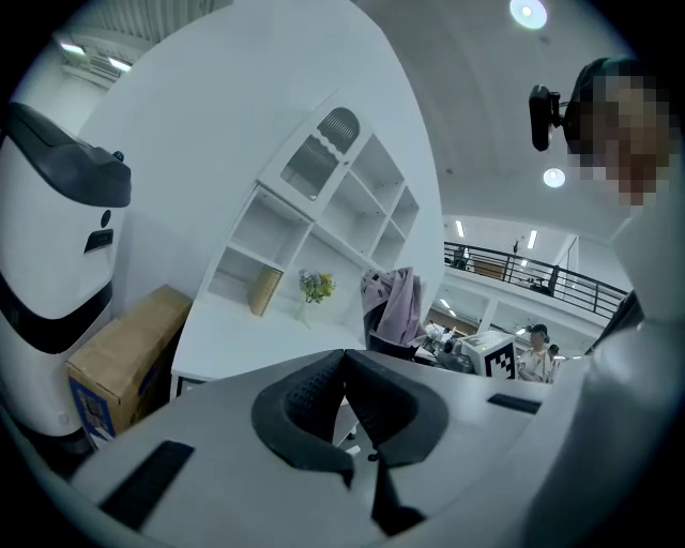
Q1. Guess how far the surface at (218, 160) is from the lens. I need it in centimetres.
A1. 46.4 cm, roughly.

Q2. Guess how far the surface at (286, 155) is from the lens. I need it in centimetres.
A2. 55.2 cm, roughly.

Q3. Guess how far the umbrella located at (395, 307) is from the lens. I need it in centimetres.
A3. 17.3 cm, roughly.

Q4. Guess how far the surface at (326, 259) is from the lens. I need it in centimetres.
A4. 110.7 cm, roughly.

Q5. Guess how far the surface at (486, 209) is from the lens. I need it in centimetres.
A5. 381.9 cm, roughly.

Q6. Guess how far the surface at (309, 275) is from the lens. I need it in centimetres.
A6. 90.2 cm, roughly.

